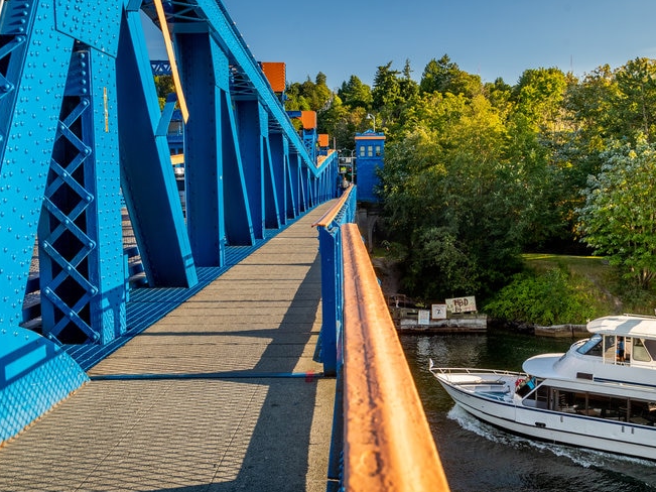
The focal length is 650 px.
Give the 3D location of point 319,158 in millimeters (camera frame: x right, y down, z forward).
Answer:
(-573, -6315, 47249)

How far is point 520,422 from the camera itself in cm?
1792

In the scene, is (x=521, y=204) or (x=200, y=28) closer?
(x=200, y=28)

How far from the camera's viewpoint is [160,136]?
705 cm

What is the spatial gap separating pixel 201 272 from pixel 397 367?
9473mm

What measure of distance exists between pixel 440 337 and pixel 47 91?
29.1m

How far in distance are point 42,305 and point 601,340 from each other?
14.8 meters

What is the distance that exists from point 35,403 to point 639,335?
1541 cm

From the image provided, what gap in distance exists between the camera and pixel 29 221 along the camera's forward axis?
167 inches

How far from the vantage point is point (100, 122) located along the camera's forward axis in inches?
222

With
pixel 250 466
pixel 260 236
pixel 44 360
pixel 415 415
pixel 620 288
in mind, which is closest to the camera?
pixel 415 415

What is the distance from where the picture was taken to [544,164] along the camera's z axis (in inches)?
1658

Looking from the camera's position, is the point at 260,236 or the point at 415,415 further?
the point at 260,236

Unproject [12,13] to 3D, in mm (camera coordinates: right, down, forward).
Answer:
(-2035, -1499, 4232)

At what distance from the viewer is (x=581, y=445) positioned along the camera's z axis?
56.2 feet

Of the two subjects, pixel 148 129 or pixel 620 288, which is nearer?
pixel 148 129

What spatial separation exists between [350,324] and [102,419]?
2510 mm

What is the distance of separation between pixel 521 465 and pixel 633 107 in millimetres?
30186

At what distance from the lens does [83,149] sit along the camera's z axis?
17.9 ft

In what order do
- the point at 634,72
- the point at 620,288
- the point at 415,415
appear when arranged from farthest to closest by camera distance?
the point at 634,72
the point at 620,288
the point at 415,415

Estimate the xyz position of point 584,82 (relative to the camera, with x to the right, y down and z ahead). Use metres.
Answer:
(20.59, -13.11, 51.96)

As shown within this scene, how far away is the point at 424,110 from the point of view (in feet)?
235

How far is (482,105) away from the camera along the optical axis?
61312 millimetres
